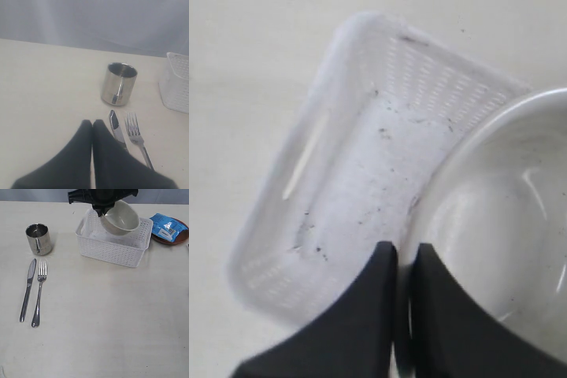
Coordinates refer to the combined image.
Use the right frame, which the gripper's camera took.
The picture puts the cream bowl near (536, 213) at a depth of one hundred seventy millimetres.
Between the cream bowl near (536, 213) and the white basket near (355, 181), the distance is one hundred thirty-two millimetres.
The z-distance from the camera to the surface at (450, 58) is two hundred seventy-two millimetres.
